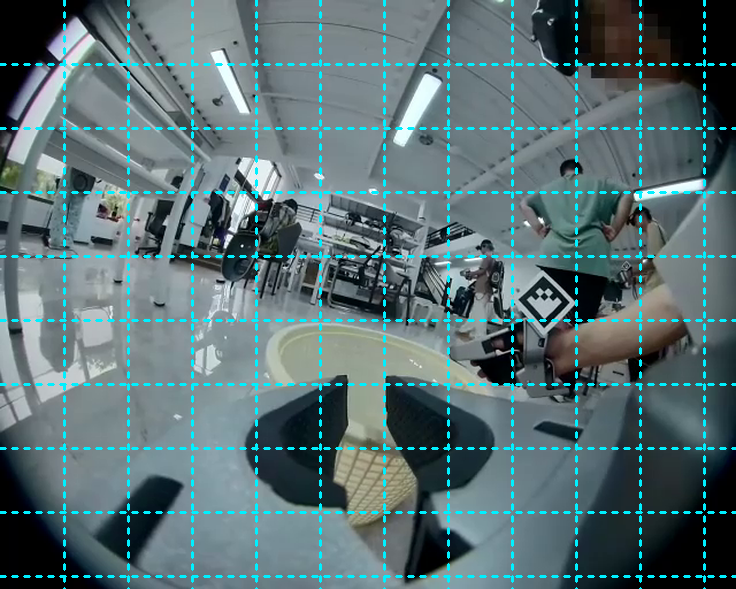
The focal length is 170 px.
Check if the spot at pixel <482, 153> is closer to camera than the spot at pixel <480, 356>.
No
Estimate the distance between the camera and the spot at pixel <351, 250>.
10.2 ft
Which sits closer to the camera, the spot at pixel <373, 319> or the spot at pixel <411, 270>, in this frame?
The spot at pixel <373, 319>
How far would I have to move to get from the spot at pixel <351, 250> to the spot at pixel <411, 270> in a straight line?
4.5 ft
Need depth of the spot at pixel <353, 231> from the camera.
11.0 ft
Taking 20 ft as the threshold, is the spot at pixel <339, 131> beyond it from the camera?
No
